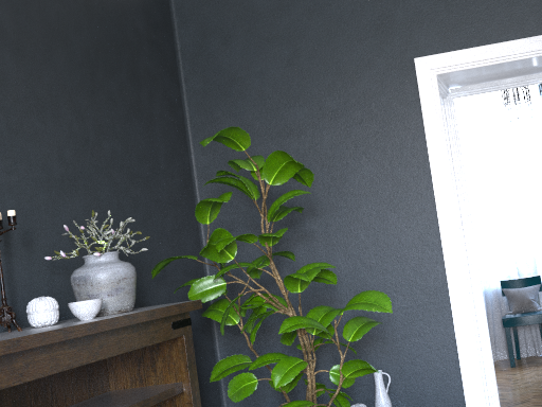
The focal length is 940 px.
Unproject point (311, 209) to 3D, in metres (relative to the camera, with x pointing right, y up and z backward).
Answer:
(0.23, -0.03, -5.25)

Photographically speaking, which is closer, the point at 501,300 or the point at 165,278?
the point at 165,278

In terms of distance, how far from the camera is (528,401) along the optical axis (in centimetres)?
689

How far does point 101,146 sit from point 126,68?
1.89ft

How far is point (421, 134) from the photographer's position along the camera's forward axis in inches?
200

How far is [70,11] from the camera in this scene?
4.31 m

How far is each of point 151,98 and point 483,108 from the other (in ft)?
17.0

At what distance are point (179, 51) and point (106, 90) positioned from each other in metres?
1.06

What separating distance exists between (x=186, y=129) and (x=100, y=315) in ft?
6.79

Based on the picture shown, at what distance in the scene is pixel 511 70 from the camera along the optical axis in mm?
5561

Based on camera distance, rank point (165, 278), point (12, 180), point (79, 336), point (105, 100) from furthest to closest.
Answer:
point (165, 278)
point (105, 100)
point (12, 180)
point (79, 336)

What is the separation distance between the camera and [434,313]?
16.5 ft

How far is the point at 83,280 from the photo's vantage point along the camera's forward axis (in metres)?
3.57

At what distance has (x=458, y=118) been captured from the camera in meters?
9.48

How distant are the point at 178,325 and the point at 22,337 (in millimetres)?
1199

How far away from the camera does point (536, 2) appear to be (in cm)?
492

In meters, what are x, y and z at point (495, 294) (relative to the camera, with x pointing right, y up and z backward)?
(2.28, -0.92, -9.38)

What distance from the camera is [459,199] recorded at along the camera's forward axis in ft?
19.4

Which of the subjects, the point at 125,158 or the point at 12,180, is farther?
the point at 125,158

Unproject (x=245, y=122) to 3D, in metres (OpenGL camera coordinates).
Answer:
(-0.14, 0.46, -5.38)

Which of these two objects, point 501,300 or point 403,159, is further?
point 501,300

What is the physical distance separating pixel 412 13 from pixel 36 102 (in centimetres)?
220

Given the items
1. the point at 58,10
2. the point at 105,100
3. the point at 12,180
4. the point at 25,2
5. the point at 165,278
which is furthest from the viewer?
the point at 165,278
